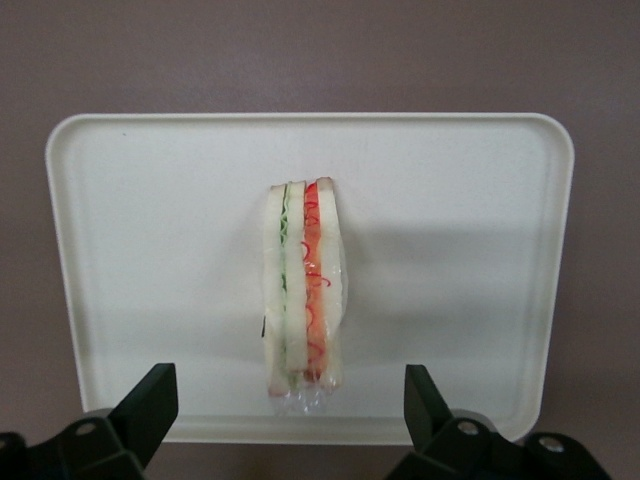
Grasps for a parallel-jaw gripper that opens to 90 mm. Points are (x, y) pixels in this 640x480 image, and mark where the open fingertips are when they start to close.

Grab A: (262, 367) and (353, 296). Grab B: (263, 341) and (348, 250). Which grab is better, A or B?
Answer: A

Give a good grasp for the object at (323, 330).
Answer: [[243, 316], [364, 295]]

